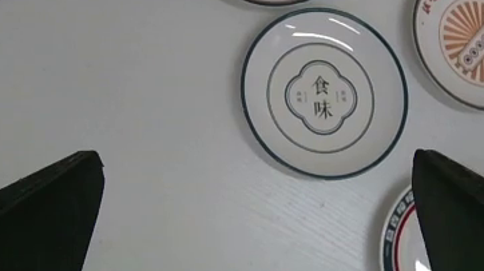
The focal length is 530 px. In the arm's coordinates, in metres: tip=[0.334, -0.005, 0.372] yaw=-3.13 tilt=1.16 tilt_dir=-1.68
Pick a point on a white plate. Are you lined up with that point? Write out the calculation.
White plate: at (321, 80)
Spot straight below the gripper: (166, 218)
Error right in the picture ≈ 0.152 m
Error up in the picture ≈ 0.141 m
Picture right, in the arm's axes = (cos(yaw), sin(yaw)) = (cos(-3.13), sin(-3.13)) = (-1.000, -0.012)
Picture up, in the arm's axes = (-sin(yaw), cos(yaw)) = (0.012, -1.000)
Move = error right * picture right + error up * picture up = 0.152 * (-1.000, -0.012) + 0.141 * (0.012, -1.000) = (-0.150, -0.143) m
New position = tip + move = (0.334, -0.005) + (-0.150, -0.143) = (0.184, -0.148) m
Length of the move = sqrt((-0.150)^2 + (-0.143)^2) = 0.207 m
Lined up (within 0.02 m)? 0.207 >= 0.02, so no
